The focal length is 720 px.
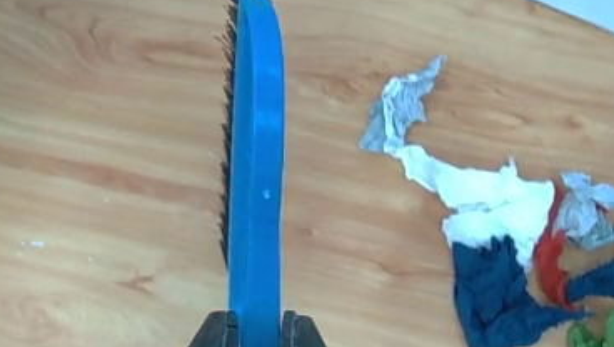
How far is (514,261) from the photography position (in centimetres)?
42.6

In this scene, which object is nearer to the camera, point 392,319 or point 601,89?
point 392,319

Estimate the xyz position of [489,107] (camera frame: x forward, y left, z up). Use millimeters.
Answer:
(476, -116, 41)

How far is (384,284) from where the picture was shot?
17.44 inches

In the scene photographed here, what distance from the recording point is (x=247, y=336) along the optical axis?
12.2cm

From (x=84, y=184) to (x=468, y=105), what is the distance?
25.6cm

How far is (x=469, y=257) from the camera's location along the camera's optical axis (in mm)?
429

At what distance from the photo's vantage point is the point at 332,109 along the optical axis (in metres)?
0.479

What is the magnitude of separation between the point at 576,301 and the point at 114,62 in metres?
0.335

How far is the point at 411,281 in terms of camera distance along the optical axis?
443mm

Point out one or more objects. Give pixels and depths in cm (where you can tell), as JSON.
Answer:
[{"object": "brush", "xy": [257, 189]}, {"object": "paper scraps", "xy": [539, 264], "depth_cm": 42.8}]

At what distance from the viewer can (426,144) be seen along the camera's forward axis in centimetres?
47.0

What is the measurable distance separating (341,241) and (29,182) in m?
0.213

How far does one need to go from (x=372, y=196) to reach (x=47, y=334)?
0.226 m

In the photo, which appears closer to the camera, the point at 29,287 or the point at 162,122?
the point at 29,287

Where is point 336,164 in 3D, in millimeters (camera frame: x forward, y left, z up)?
(468, -18, 5)

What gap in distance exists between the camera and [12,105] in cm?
49.0
